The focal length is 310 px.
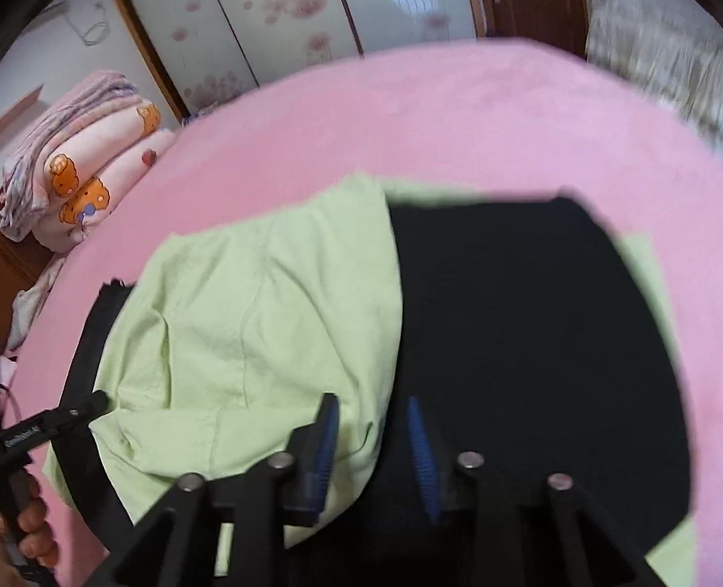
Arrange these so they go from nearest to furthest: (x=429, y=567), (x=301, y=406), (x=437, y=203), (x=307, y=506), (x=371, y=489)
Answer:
(x=307, y=506) → (x=429, y=567) → (x=371, y=489) → (x=301, y=406) → (x=437, y=203)

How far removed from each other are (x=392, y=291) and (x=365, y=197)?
92 mm

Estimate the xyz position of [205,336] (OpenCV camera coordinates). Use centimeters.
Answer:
(-10.6, 2.7, 18.5)

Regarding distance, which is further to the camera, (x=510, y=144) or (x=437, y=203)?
(x=510, y=144)

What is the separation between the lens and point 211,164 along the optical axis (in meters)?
0.535

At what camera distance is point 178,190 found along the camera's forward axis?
514mm

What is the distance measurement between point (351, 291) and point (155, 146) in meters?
1.311

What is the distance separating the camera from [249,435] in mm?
134

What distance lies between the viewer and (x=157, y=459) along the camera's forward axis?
0.420 ft

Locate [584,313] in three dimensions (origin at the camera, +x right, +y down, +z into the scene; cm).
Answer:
(12.0, 0.8, 13.2)

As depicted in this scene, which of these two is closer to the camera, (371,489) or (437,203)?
(371,489)

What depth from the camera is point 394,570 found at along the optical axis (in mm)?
87

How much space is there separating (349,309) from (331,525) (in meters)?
0.109

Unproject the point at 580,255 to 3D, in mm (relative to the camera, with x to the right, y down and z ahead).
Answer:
(134, -27, 152)

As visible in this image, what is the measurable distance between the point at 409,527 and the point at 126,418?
19.0cm

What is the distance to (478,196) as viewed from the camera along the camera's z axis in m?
0.213

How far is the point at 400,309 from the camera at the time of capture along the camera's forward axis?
161 millimetres

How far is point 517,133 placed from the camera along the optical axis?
0.283m

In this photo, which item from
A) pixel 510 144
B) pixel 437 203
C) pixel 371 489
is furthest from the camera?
pixel 510 144

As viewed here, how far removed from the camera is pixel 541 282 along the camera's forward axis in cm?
15.1

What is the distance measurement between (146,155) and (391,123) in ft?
3.564

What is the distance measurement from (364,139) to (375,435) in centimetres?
35.1

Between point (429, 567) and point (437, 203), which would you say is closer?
point (429, 567)
